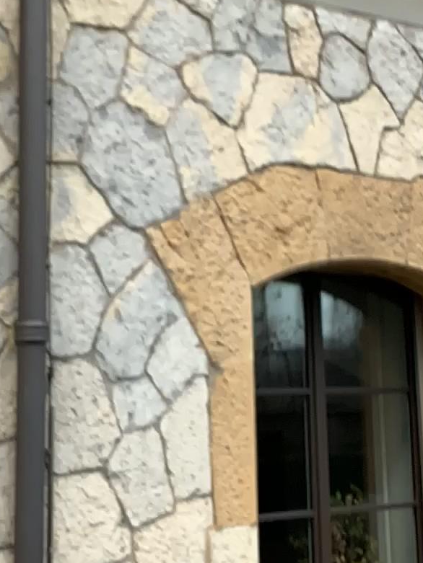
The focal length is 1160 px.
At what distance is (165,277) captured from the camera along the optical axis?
4584 millimetres

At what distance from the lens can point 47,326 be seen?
426cm

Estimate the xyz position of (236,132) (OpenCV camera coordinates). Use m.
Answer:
(0.10, -0.63, 4.85)

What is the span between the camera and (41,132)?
170 inches

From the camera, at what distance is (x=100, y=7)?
4544 millimetres

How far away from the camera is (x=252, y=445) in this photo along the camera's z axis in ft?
16.1

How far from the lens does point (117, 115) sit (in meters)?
4.53

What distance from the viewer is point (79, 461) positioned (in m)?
4.29

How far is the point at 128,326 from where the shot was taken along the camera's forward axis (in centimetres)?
447

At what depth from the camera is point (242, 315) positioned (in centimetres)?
475
